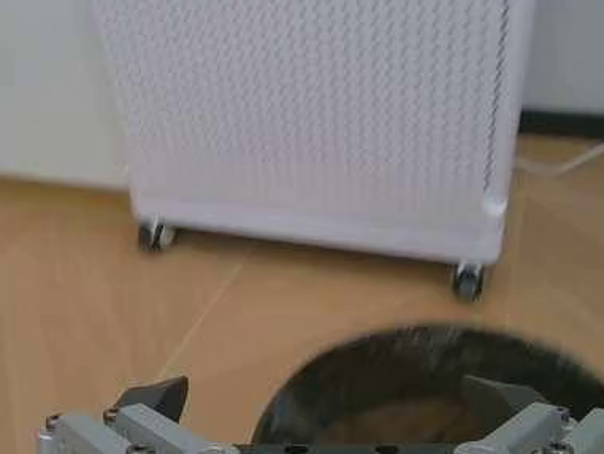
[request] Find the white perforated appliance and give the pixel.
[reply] [309, 48]
